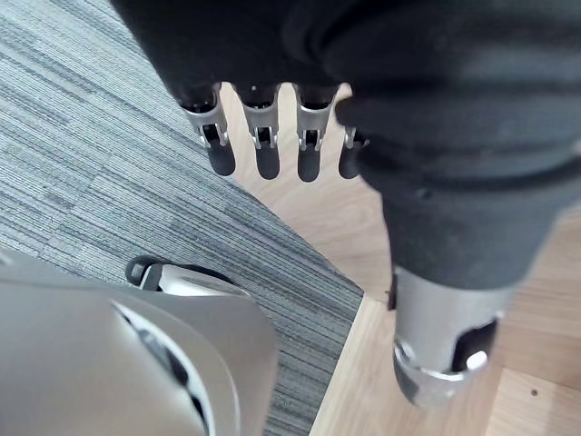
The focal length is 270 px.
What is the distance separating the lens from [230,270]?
0.546 meters

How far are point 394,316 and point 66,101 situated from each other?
0.745 m

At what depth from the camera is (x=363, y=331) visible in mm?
561

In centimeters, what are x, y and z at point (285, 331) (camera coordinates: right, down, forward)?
(-2.7, 21.7, 55.9)

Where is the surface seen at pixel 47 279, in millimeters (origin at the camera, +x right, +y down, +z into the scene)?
(-72, 15, 78)

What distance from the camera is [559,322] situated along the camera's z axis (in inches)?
10.08

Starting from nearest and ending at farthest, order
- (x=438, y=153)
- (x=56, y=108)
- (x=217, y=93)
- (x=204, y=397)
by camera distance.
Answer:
(x=438, y=153) → (x=204, y=397) → (x=217, y=93) → (x=56, y=108)

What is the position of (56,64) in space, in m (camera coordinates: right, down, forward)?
(-0.446, -0.295, 0.504)

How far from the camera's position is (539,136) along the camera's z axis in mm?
33

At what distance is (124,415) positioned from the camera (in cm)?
6.5

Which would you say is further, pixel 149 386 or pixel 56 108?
pixel 56 108

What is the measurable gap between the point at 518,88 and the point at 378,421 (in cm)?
63.7

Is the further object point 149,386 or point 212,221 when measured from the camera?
point 212,221

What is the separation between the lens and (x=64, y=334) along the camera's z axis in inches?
2.60

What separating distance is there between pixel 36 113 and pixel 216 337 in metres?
0.624

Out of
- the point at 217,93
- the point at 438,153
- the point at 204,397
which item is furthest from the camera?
the point at 217,93

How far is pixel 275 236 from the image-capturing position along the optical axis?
0.581 m

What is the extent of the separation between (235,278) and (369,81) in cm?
53.8

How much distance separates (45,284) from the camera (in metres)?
0.073

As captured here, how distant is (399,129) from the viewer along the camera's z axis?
0.041 m

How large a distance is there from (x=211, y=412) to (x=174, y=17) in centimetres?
9.6

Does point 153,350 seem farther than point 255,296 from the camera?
No

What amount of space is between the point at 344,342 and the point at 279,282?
0.637 feet
